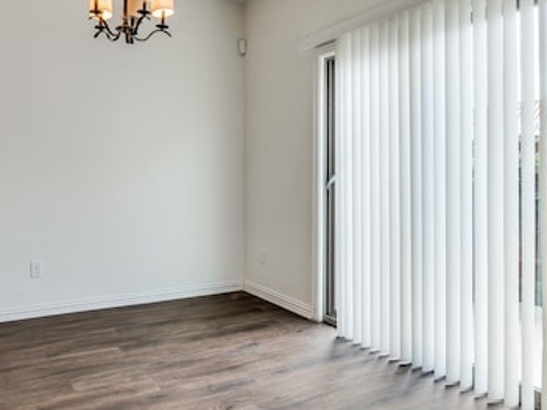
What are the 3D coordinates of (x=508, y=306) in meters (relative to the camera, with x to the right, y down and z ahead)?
(1.13, 0.48, 2.50)

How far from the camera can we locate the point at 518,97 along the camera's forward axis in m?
2.39

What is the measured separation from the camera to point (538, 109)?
92.0 inches

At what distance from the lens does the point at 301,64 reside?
12.7 feet

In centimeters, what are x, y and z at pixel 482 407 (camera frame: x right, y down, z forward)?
(102, 99, 256)

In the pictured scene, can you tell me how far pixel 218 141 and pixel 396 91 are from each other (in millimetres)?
2034

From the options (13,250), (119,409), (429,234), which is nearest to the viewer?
(119,409)

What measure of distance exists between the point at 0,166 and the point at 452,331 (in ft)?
10.9

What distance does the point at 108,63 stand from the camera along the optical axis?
153 inches

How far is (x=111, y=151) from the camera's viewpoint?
3.98m

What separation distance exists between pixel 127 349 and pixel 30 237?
130cm

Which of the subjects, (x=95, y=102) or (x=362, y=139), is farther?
(x=95, y=102)

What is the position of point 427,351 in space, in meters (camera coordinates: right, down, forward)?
(0.88, 0.83, 2.94)

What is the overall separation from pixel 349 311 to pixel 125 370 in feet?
5.08

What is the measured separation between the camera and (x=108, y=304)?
4.06 m

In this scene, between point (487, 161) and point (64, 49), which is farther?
point (64, 49)

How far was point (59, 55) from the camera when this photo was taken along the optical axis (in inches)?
144

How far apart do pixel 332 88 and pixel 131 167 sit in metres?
1.85

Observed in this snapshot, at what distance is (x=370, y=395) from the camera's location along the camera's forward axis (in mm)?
2661

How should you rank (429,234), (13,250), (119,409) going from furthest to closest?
(13,250), (429,234), (119,409)

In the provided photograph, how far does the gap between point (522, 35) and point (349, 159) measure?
1.34m

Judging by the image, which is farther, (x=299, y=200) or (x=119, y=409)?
(x=299, y=200)

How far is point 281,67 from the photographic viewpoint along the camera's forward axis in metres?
4.11
